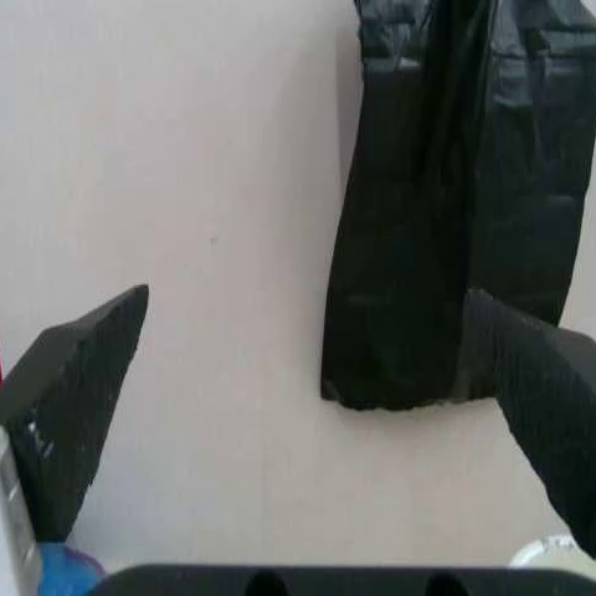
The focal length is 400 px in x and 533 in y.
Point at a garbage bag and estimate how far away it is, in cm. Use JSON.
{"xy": [482, 90], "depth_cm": 43.0}
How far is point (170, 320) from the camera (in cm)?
52.3
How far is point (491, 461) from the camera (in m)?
0.63
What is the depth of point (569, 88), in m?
0.44
